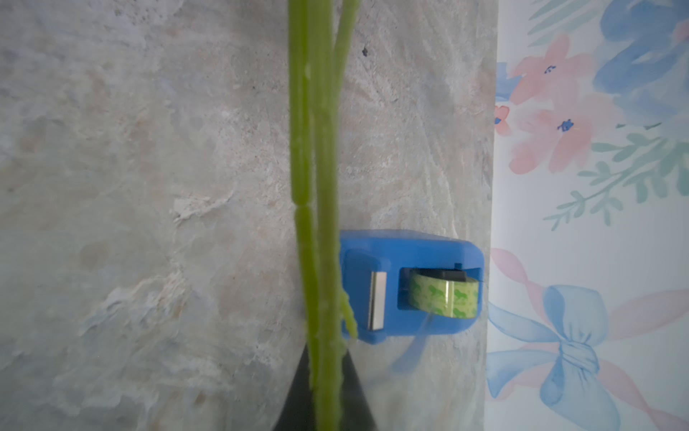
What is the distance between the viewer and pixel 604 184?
0.824 feet

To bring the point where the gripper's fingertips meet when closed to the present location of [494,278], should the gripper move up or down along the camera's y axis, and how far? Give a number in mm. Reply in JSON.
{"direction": "down", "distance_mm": 28}

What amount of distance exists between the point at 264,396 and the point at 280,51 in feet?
0.546

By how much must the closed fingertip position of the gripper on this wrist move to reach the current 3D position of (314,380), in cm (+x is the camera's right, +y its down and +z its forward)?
(-0.5, -0.4, -2.3)

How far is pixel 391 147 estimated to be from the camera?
0.588 ft

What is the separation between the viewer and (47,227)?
0.078m

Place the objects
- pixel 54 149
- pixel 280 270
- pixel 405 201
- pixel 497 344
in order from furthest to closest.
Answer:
pixel 497 344 → pixel 405 201 → pixel 280 270 → pixel 54 149

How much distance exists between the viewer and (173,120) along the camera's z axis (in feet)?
0.321

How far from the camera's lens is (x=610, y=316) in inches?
9.78

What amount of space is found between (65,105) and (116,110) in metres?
0.013

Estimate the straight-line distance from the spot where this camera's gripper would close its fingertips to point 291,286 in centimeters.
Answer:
4.5

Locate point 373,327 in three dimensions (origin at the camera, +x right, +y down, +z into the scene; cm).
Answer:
(2.0, 4.8, 11.0)

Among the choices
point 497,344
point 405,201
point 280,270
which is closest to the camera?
point 280,270

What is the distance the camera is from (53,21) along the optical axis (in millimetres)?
78

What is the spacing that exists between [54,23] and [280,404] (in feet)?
0.574

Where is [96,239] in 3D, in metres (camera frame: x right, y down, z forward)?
(-0.083, 0.008, 0.085)

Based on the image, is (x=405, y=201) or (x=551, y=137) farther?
(x=551, y=137)

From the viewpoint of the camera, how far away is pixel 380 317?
0.368 feet

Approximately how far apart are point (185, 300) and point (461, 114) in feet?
0.888

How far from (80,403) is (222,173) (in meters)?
0.092

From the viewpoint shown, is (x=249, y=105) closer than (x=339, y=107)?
Yes

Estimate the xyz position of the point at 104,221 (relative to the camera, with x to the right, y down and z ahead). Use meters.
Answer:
(-0.081, 0.002, 0.087)

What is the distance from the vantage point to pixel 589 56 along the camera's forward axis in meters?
0.259

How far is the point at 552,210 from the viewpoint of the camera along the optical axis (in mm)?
282

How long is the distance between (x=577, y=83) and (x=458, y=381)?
33.1 centimetres

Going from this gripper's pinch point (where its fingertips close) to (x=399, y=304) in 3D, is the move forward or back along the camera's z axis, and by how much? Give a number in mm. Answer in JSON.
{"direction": "forward", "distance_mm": 42}
